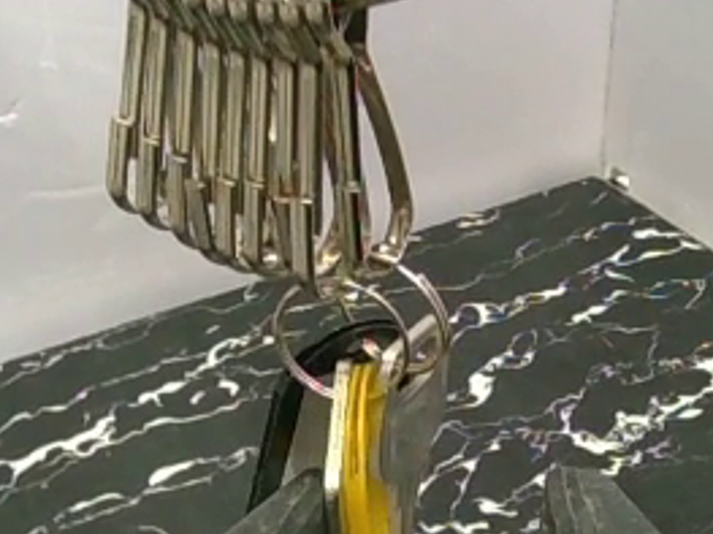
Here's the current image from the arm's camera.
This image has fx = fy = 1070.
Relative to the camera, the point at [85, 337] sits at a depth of 705 mm.
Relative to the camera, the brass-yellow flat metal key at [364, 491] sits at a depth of 137 mm.
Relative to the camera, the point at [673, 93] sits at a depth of 799 mm.
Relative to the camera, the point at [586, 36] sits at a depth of 834 mm.
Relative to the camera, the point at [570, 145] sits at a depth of 876 mm.
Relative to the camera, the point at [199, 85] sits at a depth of 128 mm.
